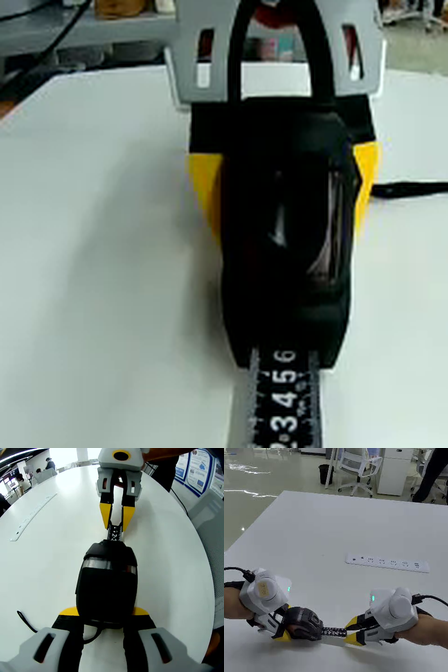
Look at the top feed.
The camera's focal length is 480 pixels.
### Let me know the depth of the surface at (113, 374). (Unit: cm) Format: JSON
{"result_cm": 18.0}

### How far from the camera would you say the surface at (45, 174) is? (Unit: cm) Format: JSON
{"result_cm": 32.3}

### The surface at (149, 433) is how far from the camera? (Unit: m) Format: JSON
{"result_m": 0.157}

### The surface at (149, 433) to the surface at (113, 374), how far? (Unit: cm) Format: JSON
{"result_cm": 3.2}

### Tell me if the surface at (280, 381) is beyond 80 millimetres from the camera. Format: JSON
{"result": true}

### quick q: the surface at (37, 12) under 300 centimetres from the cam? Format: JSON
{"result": true}

